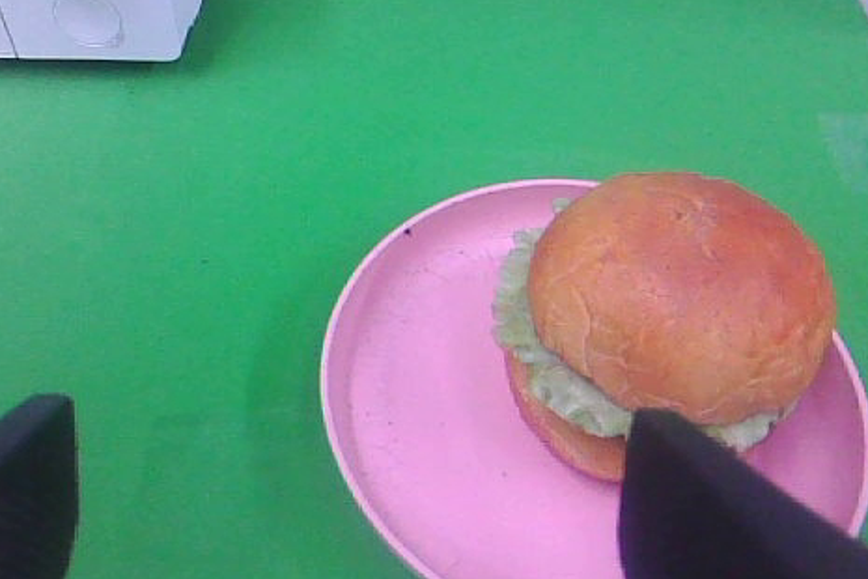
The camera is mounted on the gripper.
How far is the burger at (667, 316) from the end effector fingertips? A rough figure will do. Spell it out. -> twenty-one centimetres
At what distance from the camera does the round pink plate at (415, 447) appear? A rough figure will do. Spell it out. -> thirty-seven centimetres
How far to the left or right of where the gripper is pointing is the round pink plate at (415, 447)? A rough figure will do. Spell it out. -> right two centimetres
